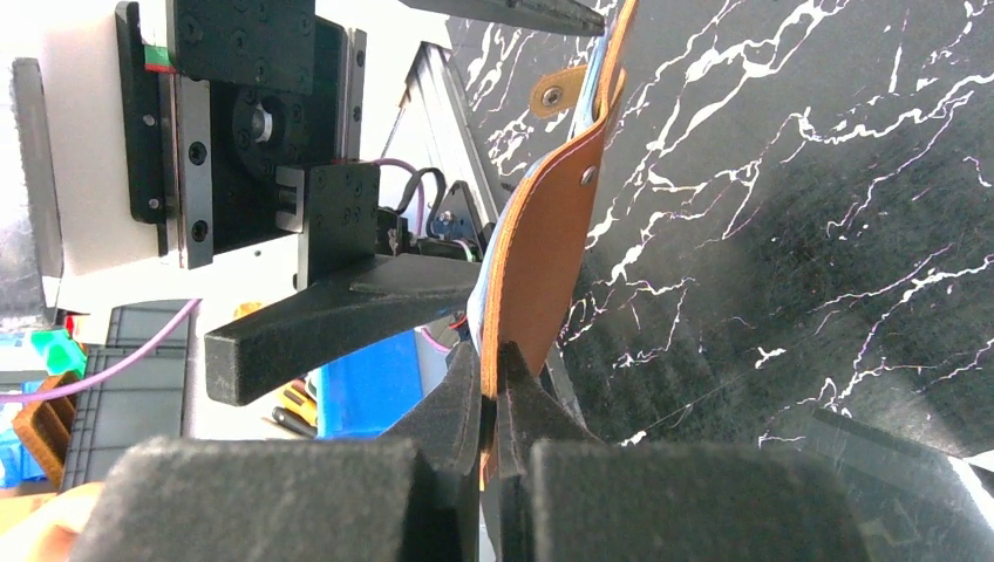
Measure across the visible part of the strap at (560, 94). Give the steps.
Real size ≈ 1.6 cm
Endpoints: (553, 73), (566, 109)
Size in the image = √((566 - 553)² + (109 - 73)²) = 38 px
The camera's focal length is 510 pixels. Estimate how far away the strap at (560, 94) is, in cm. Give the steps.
Distance = focal length · real size / size in the image = 510 · 1.6 / 38 = 21.5 cm
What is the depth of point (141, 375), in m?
1.996
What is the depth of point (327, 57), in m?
0.180
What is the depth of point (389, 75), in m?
0.639
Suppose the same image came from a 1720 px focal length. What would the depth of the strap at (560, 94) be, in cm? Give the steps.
Distance = focal length · real size / size in the image = 1720 · 1.6 / 38 = 72.4 cm
